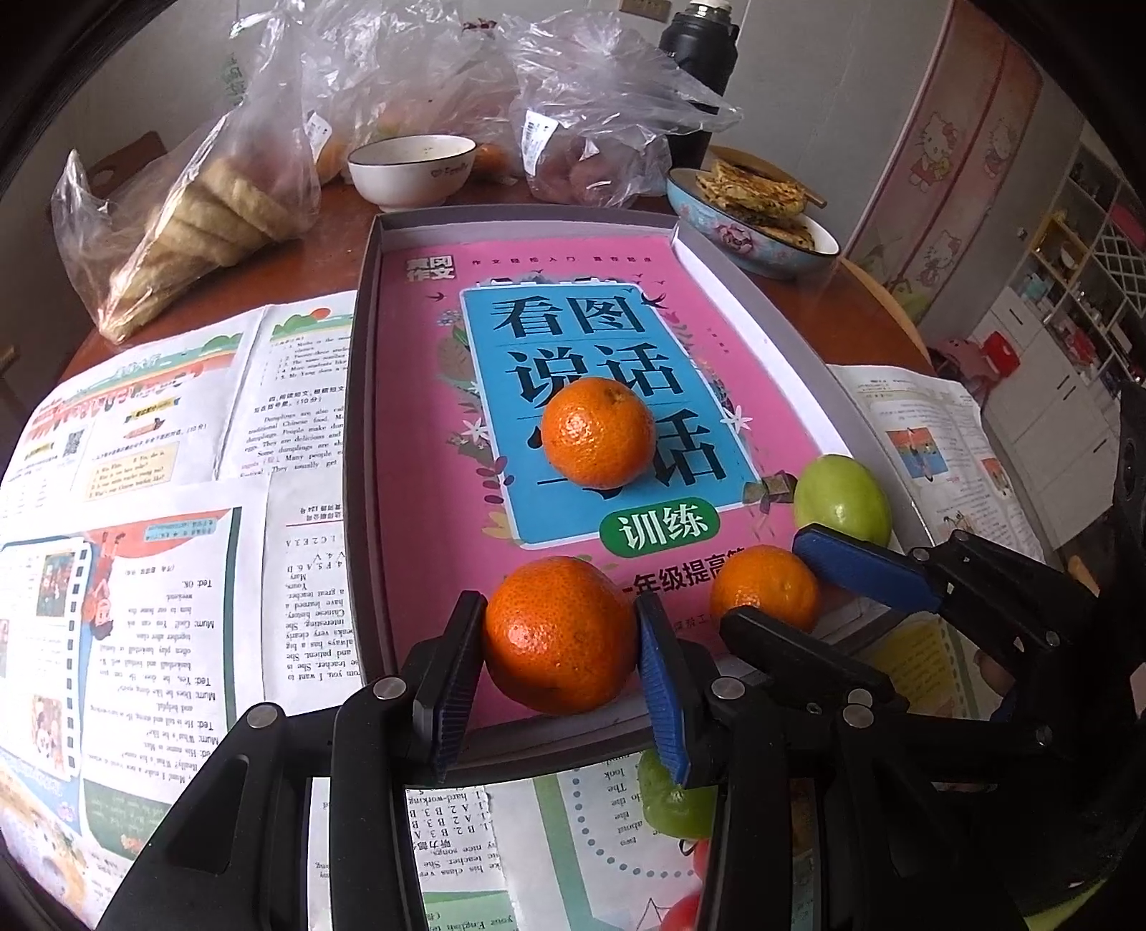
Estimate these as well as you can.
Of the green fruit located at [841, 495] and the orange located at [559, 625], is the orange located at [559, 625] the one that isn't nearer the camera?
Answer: no
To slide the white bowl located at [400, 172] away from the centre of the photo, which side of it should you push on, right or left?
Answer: right
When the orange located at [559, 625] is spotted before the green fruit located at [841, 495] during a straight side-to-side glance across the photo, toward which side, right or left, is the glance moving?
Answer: right
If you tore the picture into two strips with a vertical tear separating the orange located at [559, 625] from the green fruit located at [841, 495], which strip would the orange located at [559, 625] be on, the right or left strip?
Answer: left
